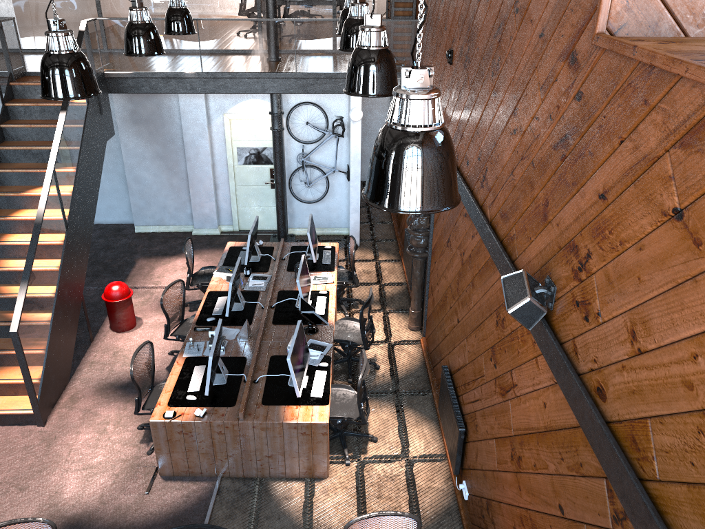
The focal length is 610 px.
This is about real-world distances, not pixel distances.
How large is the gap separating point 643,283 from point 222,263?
281 inches

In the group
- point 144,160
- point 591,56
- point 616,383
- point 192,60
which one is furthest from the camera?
point 144,160

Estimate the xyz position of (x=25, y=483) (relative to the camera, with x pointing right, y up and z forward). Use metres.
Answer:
(-3.31, -2.21, 6.17)

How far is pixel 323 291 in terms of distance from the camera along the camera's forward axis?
8.13m

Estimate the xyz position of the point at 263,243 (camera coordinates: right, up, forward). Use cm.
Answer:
(-139, 33, 953)

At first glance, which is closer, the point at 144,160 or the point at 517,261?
the point at 517,261

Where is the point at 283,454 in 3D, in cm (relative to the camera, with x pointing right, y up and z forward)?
(-69, -191, 613)

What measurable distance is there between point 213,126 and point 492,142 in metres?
7.15

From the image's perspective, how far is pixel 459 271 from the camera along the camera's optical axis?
6.11 meters

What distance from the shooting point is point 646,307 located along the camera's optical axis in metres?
2.47

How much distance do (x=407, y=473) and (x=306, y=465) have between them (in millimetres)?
1056

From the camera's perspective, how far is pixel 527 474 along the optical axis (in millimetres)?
4018

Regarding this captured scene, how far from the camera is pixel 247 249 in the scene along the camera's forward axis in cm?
857

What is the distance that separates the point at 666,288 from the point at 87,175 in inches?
303

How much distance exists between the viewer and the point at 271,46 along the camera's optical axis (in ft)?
28.9

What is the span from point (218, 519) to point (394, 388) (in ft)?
8.73

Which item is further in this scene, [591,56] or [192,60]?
[192,60]

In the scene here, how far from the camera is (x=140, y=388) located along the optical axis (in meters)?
6.37

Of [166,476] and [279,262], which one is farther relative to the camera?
[279,262]

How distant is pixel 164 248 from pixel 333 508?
6.60m

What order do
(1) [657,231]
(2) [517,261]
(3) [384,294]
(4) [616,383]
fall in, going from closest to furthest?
(1) [657,231], (4) [616,383], (2) [517,261], (3) [384,294]

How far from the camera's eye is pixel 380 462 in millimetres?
6474

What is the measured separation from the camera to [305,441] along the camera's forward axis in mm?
6045
